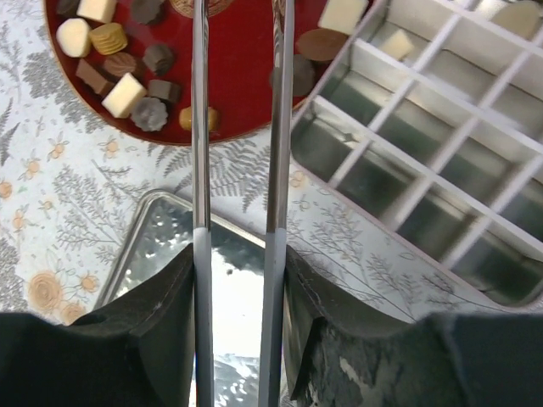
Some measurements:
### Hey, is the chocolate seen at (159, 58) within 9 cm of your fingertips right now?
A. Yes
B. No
B

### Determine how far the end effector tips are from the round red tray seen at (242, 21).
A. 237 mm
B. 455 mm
A

